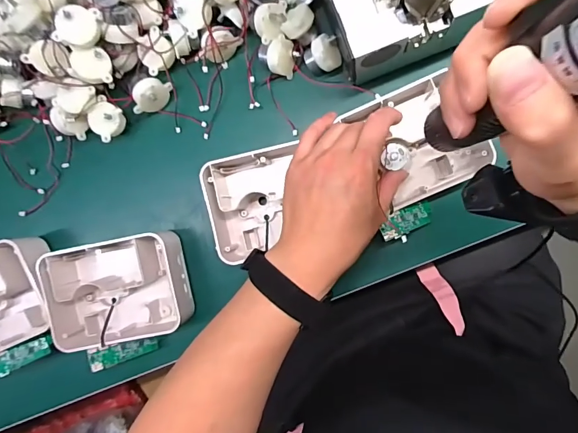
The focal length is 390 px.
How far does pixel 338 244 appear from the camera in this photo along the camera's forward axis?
0.294 meters

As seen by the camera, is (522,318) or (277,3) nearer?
(277,3)

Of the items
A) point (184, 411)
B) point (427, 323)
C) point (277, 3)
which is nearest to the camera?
point (184, 411)

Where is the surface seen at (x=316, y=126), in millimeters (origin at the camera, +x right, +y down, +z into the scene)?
(25, -78, 339)

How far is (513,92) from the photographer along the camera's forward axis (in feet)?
0.428

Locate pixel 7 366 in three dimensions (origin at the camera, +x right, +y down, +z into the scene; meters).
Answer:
(-0.278, 0.150, 0.429)

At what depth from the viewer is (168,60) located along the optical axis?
397mm

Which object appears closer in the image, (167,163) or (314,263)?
(314,263)

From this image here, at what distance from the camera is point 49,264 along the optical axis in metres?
0.410

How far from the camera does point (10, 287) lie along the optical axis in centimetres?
42.7

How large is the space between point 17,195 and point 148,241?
0.518ft

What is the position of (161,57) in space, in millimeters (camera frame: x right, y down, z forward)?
(-119, -151, 392)

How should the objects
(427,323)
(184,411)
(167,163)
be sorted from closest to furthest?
(184,411) → (167,163) → (427,323)

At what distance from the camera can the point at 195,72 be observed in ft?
1.368

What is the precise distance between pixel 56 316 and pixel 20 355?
0.215 feet

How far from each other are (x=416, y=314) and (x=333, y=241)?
26.3 cm

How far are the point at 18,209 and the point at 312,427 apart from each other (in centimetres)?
38.1

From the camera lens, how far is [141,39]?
1.287ft

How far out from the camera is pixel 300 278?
29.4 cm

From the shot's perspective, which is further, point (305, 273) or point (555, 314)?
point (555, 314)

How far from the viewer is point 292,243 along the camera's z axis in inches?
12.03

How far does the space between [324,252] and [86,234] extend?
1.027 feet

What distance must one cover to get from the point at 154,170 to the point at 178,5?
16.0cm
